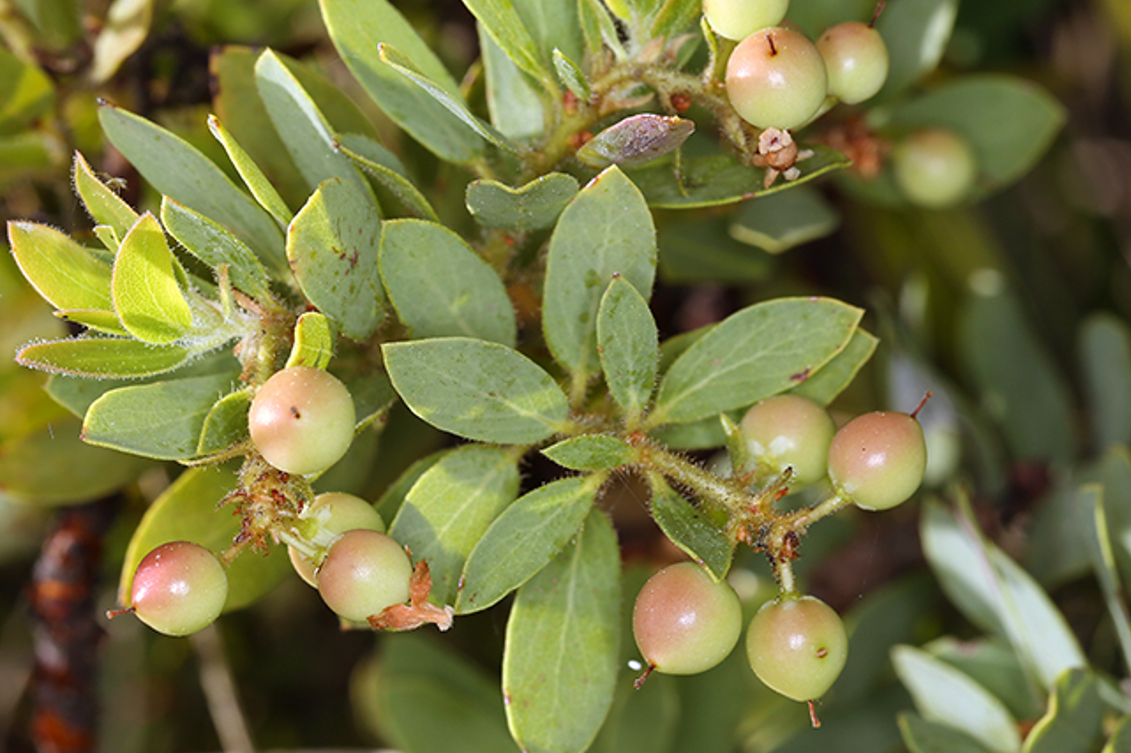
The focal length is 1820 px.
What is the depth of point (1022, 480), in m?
0.195
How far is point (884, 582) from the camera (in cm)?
19.9
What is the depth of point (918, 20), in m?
0.177
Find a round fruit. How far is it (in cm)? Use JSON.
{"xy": [685, 619], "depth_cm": 13.1}
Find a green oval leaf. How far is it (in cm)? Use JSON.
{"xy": [565, 651], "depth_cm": 14.0}
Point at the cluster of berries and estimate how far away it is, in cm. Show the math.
Location: (784, 621)
Edge pixels: (689, 674), (876, 413)
Size in pixels = √((876 - 689)² + (674 - 413)²) = 321 px
Actual size ≈ 2.3 cm
Depth = focal length × actual size / size in pixels = 1820 × 2.3 / 321 = 13.0 cm
